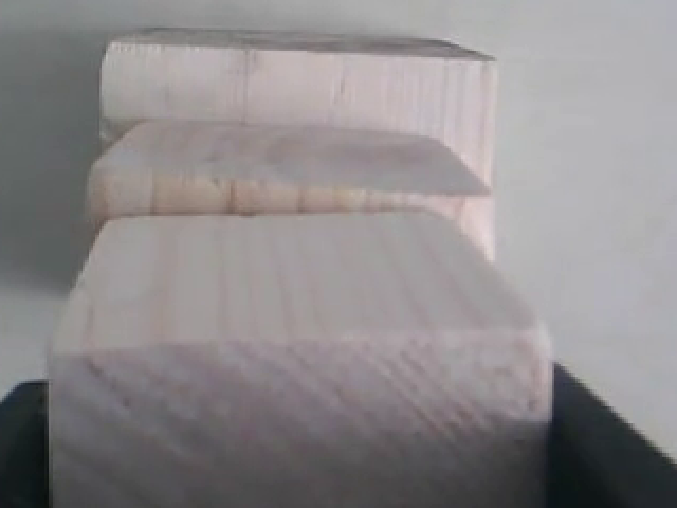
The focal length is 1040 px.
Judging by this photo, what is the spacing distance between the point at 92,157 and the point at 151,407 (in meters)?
0.199

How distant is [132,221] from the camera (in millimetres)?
141

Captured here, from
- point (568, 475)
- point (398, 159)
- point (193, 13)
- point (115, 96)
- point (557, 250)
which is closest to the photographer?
point (568, 475)

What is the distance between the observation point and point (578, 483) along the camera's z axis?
0.310 ft

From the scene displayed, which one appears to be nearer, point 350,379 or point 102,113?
point 350,379

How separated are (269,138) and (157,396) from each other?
0.099m

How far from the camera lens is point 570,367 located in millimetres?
306

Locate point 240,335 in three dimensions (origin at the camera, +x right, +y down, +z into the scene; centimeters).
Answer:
(-0.9, 0.8, 9.9)

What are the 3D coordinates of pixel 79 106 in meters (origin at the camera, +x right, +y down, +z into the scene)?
(-0.072, -0.040, 0.282)

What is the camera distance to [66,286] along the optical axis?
294 mm

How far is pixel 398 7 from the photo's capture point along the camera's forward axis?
27.9 centimetres

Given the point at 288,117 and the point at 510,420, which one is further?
the point at 288,117

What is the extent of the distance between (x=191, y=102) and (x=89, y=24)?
0.088m

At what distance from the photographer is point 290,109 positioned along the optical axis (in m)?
0.206

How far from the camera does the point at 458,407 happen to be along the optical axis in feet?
0.331

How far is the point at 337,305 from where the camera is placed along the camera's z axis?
107 millimetres

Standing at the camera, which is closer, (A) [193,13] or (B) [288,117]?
(B) [288,117]

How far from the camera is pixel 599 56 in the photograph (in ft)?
0.932

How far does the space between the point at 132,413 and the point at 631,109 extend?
22.1 centimetres

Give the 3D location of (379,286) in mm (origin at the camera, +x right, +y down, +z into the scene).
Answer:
(4, 3, 114)

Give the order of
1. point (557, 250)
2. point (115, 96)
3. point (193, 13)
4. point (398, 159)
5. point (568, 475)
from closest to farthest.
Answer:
point (568, 475)
point (398, 159)
point (115, 96)
point (193, 13)
point (557, 250)

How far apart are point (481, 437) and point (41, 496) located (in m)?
0.042

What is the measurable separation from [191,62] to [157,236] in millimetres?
78
